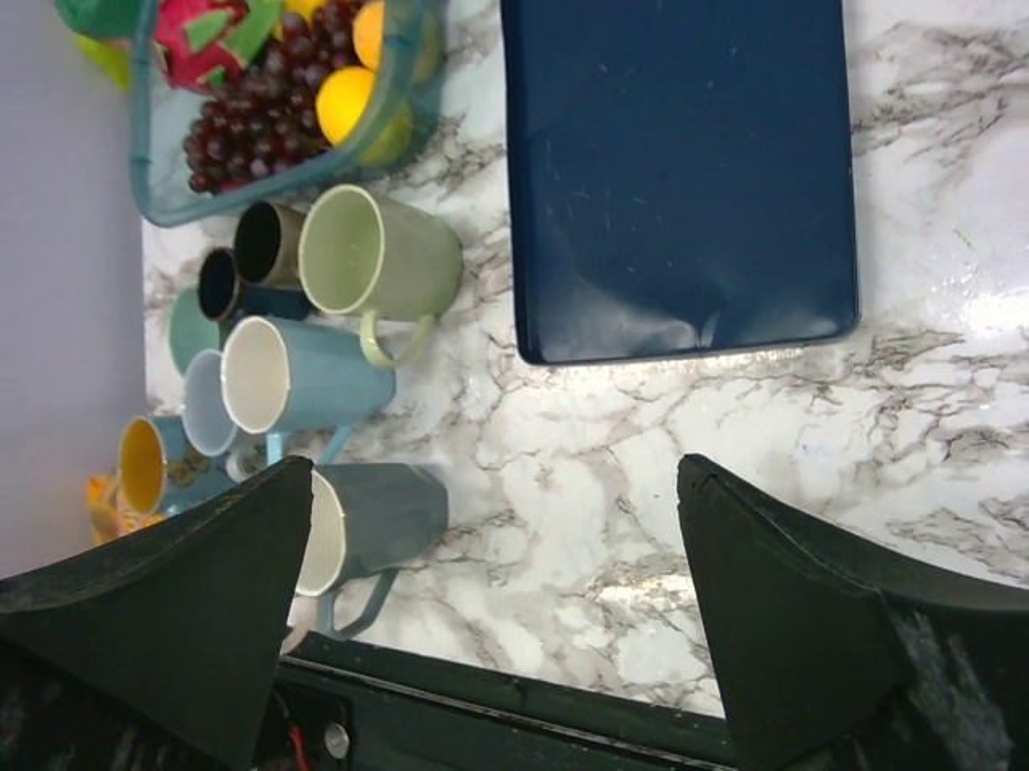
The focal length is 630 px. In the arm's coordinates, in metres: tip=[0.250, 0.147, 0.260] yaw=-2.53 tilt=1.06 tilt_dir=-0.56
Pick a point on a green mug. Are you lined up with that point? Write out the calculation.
Green mug: at (348, 269)
Where the gripper would land if it went straight down: (763, 444)
Offset right in the image ≈ -0.279 m
Offset up in the image ≈ 0.132 m
Image right, in the arm's axes = (cos(yaw), sin(yaw)) = (cos(-2.53), sin(-2.53)) = (-0.819, -0.574)
Image up, in the arm's axes = (-sin(yaw), cos(yaw)) = (0.574, -0.819)
Move = offset right × image right + offset up × image up = -0.279 × (-0.819, -0.574) + 0.132 × (0.574, -0.819) = (0.304, 0.052) m
Goal = tip + move = (0.250, 0.147) + (0.304, 0.052) = (0.554, 0.199) m
Distance to move = √(0.304² + 0.052²) = 0.308 m
Lined up (within 0.02 m)? 0.308 ≥ 0.02, so no
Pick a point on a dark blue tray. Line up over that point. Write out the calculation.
Dark blue tray: at (680, 127)
Where the gripper would land if it went straight down: (763, 444)
Offset right in the image ≈ -0.040 m
Offset up in the image ≈ 0.193 m
Image right, in the arm's axes = (cos(yaw), sin(yaw)) = (cos(-2.53), sin(-2.53)) = (-0.819, -0.574)
Image up, in the arm's axes = (-sin(yaw), cos(yaw)) = (0.574, -0.819)
Move = offset right × image right + offset up × image up = -0.040 × (-0.819, -0.574) + 0.193 × (0.574, -0.819) = (0.144, -0.135) m
Goal = tip + move = (0.250, 0.147) + (0.144, -0.135) = (0.394, 0.012) m
Distance to move = √(0.144² + (-0.135)²) = 0.197 m
Lined up before the move (within 0.02 m)? 0.197 ≥ 0.02, so no
